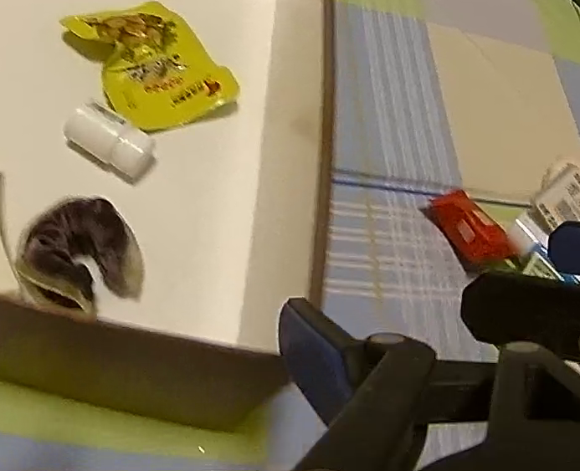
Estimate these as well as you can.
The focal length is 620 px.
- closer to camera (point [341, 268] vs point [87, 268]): Point [87, 268].
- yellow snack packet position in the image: [155, 67]
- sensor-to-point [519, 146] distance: 18.2 in.
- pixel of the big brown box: [325, 44]
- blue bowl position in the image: Not in view.
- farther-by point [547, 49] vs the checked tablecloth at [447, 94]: 3.2 in.
